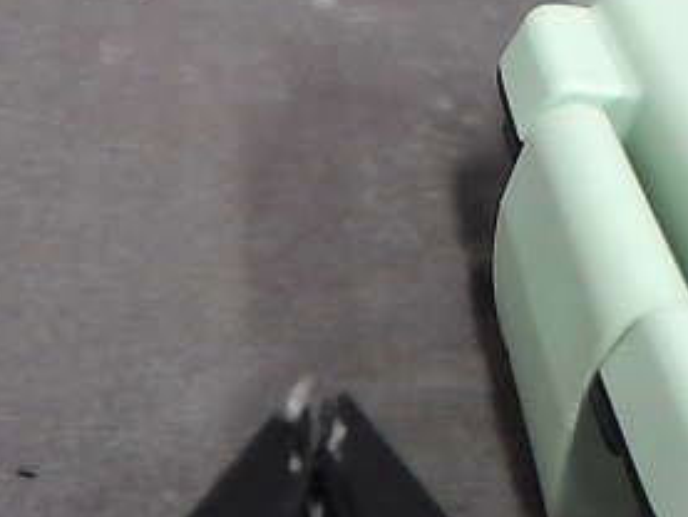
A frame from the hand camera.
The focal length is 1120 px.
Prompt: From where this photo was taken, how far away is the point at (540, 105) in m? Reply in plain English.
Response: The distance from the camera to the point at (540, 105) comes out to 0.284 m.

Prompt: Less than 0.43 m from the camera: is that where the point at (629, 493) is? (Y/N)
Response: Y.

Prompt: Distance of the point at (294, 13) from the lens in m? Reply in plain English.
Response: Looking through the camera, the point at (294, 13) is about 0.448 m away.

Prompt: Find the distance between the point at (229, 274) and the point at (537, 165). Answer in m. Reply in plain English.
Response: The distance from the point at (229, 274) to the point at (537, 165) is 0.094 m.

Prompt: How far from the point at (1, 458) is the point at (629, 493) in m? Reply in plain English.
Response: The direct distance between the point at (629, 493) and the point at (1, 458) works out to 0.137 m.

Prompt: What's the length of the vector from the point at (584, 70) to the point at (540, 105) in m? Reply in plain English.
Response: The 3D distance between the point at (584, 70) and the point at (540, 105) comes to 0.014 m.

